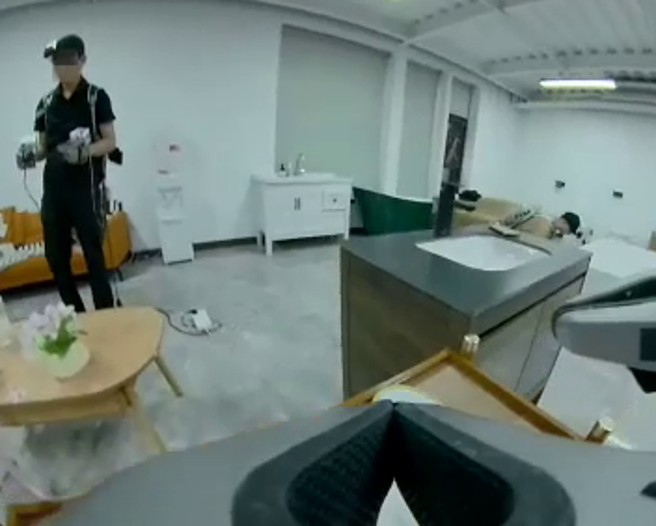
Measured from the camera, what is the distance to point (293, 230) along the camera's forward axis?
301.3 cm

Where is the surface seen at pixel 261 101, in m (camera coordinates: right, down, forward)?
(-0.758, -1.712, 2.836)

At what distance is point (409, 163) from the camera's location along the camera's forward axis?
398.6cm

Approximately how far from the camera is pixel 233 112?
2768 millimetres

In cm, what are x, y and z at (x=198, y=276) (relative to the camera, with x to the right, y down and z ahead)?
(-113.5, 11.8, 244.5)

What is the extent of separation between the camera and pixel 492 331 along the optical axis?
1.632 feet

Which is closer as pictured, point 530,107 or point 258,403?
point 258,403

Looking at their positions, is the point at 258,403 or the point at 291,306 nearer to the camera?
the point at 258,403

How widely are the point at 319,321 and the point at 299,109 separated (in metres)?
2.52

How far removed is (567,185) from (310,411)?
217.30 inches

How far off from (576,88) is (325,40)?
4.10m

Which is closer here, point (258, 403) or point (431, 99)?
point (258, 403)

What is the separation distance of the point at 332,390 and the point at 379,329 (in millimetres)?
704

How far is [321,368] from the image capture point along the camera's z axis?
54.74 inches

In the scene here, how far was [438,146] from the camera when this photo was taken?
398.8 centimetres

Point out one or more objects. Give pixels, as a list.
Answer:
- standing person (73, 170)

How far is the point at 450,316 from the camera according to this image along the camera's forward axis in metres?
0.46

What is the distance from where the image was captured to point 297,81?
2954 millimetres
